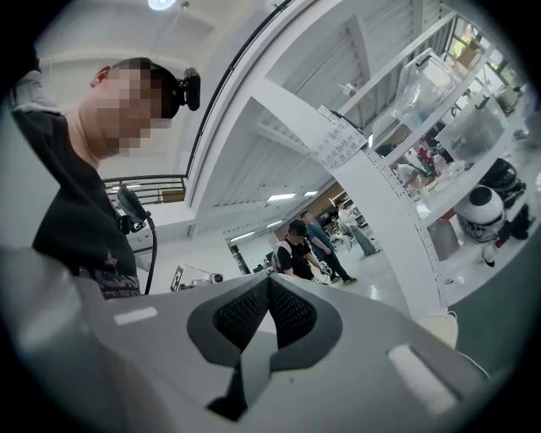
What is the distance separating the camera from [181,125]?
1925mm

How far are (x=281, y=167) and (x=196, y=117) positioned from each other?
2.17 m

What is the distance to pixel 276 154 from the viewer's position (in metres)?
2.49

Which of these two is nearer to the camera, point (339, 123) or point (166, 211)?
point (339, 123)

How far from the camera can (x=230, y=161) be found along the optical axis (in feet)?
5.71

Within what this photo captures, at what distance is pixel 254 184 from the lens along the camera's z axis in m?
3.10

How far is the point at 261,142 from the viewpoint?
2005 mm

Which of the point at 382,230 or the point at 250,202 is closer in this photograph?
the point at 382,230

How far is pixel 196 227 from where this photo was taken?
117.03 inches

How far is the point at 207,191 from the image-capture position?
200.7 cm

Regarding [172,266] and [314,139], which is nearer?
[314,139]

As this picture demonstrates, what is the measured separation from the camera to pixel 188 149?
8.133 feet

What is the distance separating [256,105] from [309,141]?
0.91 meters

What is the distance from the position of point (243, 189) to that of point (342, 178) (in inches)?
102.09

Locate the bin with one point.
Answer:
(439, 326)

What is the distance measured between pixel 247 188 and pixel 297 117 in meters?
2.39

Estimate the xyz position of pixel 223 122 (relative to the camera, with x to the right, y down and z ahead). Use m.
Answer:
(-0.577, -1.128, 1.322)

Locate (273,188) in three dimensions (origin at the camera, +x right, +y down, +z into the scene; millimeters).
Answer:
(85, -771, 3758)
